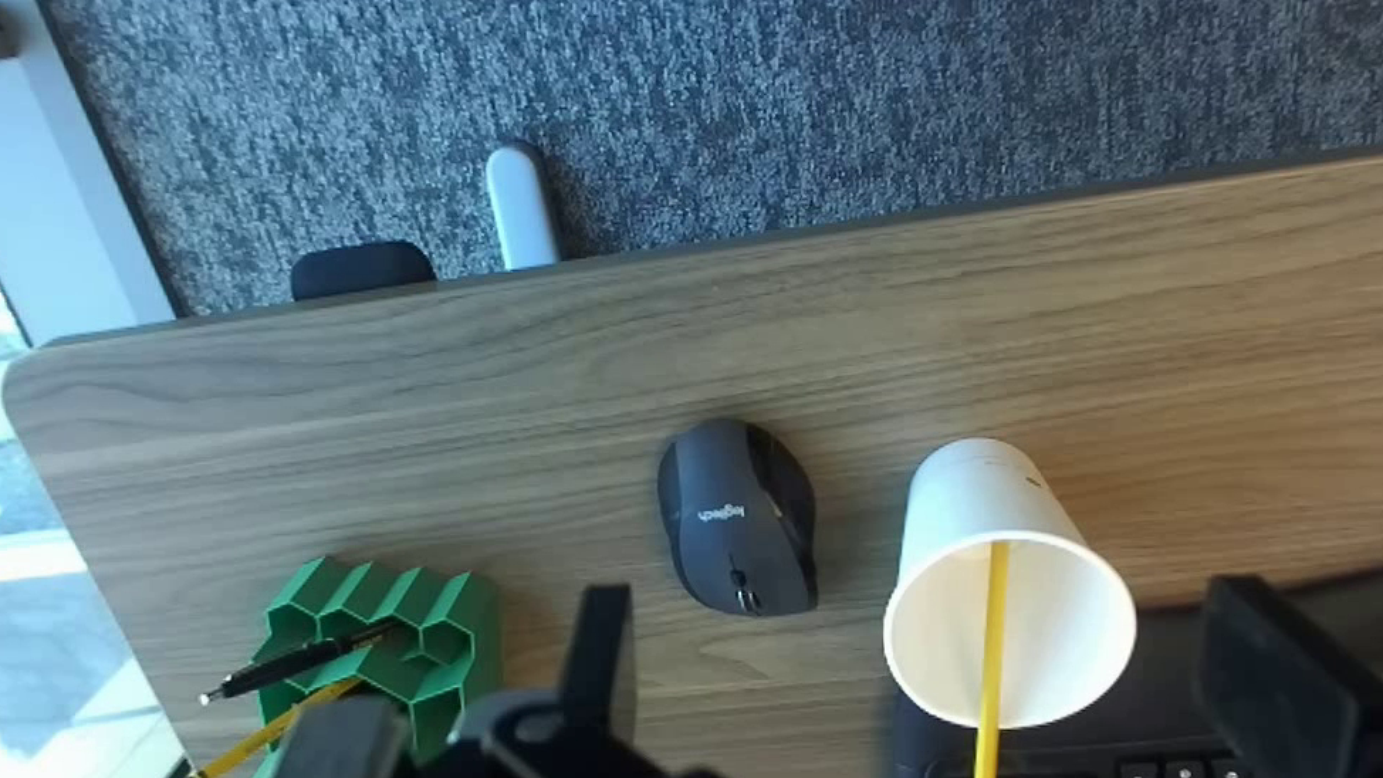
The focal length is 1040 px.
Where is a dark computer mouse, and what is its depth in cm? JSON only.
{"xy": [737, 501], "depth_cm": 45.2}
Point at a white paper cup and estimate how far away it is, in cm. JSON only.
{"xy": [983, 499], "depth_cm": 40.5}
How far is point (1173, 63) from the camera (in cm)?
106.9
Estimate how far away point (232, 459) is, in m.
0.52
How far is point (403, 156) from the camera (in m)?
1.21
